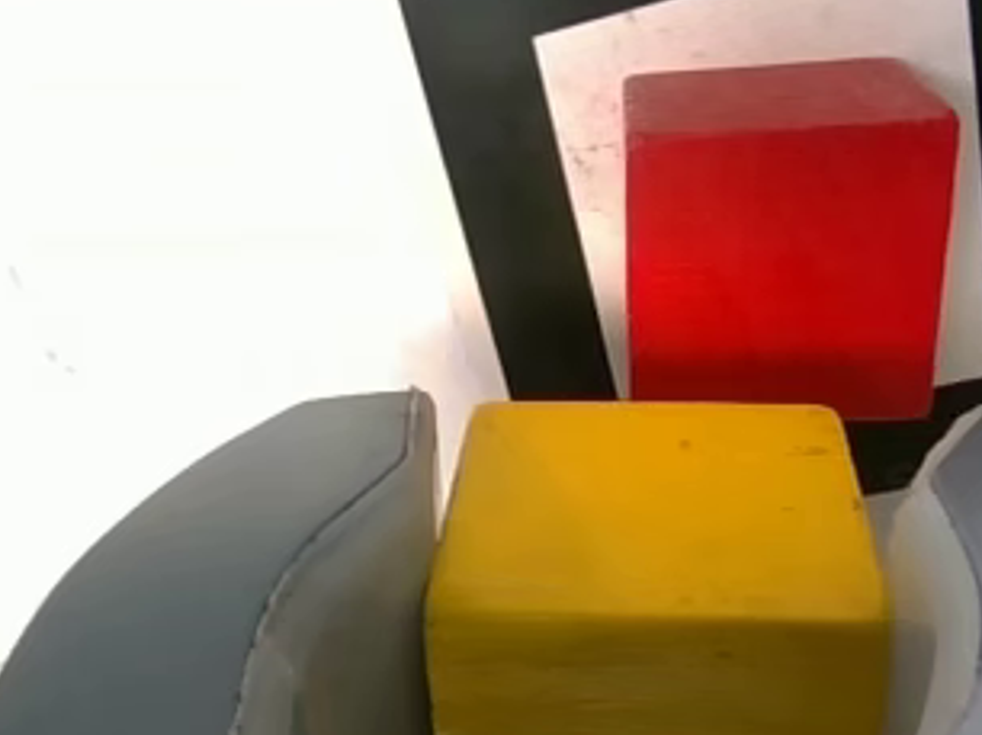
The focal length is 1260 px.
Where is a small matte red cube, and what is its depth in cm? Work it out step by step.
Position in the image: (784, 184)
Edges: (627, 239), (948, 239)
Apparent size = 948 − 627 = 321 px
True size ≈ 3.9 cm
Depth = focal length × true size ÷ apparent size = 1260 × 3.9 ÷ 321 = 15.3 cm
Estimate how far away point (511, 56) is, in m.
0.189
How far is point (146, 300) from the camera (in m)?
0.216
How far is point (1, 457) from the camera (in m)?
0.236
